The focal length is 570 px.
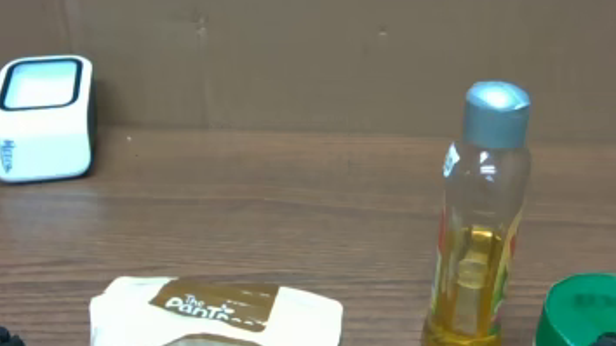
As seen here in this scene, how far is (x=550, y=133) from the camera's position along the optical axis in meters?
0.61

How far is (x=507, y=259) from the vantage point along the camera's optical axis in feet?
0.96

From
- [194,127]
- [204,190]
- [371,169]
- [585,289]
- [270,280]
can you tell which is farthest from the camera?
[194,127]

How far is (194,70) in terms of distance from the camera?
2.033 feet

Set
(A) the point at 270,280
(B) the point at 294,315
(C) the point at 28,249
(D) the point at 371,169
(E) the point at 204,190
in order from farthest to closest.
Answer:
(D) the point at 371,169 > (E) the point at 204,190 > (C) the point at 28,249 > (A) the point at 270,280 > (B) the point at 294,315

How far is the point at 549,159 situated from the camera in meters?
0.57

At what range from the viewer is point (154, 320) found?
31.4cm

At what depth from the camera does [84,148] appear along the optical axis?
1.722ft

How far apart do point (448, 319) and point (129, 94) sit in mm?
465

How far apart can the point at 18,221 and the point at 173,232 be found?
13.4 centimetres

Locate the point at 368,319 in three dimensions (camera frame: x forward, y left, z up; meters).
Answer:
(0.369, -0.039, -0.094)

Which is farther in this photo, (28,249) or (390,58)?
(390,58)

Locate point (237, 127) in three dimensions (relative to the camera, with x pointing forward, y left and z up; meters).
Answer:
(0.646, 0.080, 0.052)

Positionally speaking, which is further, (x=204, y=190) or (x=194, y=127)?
(x=194, y=127)

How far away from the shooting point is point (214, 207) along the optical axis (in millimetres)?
492

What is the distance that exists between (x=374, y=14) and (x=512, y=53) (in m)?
0.15

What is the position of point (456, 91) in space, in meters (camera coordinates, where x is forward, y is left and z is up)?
(0.599, -0.159, 0.088)

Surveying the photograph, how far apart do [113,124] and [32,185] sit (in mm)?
150

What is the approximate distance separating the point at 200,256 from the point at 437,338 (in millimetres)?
191

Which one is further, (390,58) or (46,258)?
(390,58)

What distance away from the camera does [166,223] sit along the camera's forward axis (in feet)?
1.54

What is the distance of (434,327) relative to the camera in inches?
12.84

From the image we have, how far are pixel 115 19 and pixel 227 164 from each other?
20.3 centimetres
